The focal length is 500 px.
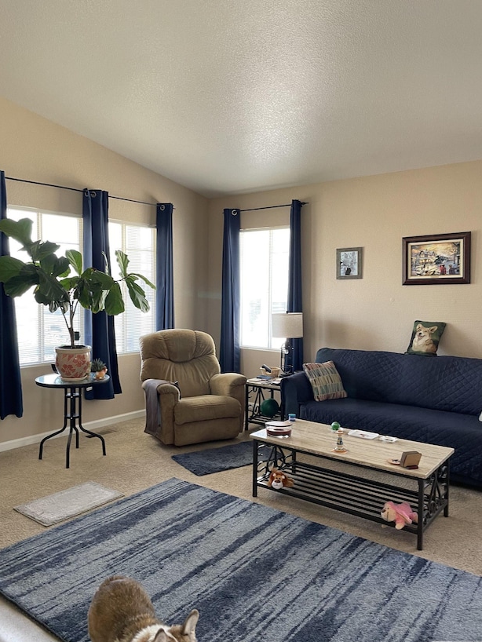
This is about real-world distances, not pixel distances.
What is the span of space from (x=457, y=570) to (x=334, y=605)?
74 cm

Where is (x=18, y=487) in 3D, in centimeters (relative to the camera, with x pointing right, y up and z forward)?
(-162, -121, 358)

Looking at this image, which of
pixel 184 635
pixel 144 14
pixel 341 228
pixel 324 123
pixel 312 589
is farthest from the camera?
pixel 341 228

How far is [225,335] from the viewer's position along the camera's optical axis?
593cm

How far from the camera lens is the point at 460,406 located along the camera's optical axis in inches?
162

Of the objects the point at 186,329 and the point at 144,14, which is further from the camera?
the point at 186,329

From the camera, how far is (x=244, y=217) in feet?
19.7

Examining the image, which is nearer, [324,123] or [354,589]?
[354,589]

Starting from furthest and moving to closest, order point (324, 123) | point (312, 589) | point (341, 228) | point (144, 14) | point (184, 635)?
point (341, 228) > point (324, 123) > point (144, 14) > point (312, 589) > point (184, 635)

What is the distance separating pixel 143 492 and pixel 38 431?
1.72 meters

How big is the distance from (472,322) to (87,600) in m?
3.73

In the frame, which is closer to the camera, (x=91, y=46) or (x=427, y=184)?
(x=91, y=46)

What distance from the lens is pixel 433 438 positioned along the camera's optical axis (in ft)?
12.0

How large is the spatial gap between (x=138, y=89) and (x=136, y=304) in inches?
72.1

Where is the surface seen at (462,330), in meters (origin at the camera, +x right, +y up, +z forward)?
(2.00, -0.08, 4.48)

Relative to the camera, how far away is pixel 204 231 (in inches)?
251

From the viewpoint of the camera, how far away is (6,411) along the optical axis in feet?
14.2

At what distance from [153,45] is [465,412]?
12.0 feet

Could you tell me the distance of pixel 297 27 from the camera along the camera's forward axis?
2979 millimetres

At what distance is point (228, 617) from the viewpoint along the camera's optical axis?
2.17 m

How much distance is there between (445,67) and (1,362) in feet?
13.3

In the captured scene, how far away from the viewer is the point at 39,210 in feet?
15.3

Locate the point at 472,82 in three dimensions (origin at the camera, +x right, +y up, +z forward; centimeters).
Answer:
(153, 158, 329)
